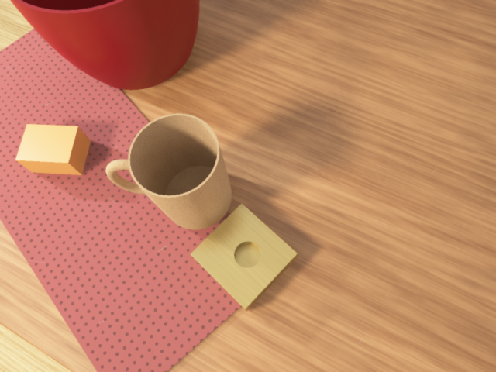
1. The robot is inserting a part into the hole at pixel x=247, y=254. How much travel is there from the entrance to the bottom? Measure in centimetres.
approximately 1.3 cm
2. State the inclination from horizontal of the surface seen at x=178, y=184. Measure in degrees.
approximately 0 deg
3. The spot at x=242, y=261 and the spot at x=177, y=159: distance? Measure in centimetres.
approximately 13.1 cm
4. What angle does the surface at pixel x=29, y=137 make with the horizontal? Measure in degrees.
approximately 0 deg
